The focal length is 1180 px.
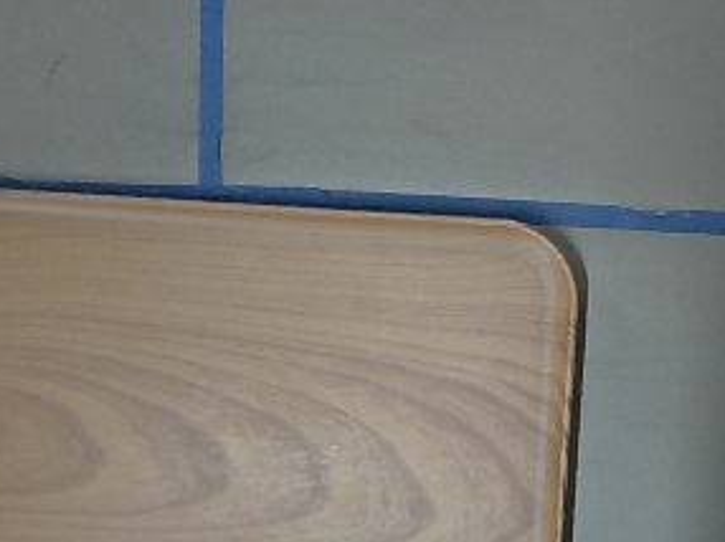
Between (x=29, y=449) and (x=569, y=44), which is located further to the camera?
(x=29, y=449)

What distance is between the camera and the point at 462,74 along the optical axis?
49.7cm

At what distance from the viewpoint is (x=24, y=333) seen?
1.793 ft

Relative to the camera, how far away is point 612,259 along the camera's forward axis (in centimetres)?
48.9

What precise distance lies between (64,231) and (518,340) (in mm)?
204

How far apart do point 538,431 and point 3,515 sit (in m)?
0.24

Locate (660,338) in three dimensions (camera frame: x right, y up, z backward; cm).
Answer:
(12.6, -2.8, -48.6)

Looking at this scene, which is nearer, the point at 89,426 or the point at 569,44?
the point at 569,44

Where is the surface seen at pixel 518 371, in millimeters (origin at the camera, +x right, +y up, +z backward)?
(66, -43, -499)

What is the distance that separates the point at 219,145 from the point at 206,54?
0.128 feet

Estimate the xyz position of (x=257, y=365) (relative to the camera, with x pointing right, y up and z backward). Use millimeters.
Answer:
(-45, -42, -525)

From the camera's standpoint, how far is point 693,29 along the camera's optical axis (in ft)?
1.56

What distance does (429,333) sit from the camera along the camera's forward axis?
1.663 ft

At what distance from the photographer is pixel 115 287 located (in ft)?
1.76

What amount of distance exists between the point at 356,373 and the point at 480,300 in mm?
63

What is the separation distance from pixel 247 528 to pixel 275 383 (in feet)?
0.22

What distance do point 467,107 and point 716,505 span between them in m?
0.20

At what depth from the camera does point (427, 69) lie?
0.50m

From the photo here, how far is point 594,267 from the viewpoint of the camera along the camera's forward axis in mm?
491

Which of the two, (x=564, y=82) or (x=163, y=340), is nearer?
(x=564, y=82)

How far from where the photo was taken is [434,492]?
511 mm
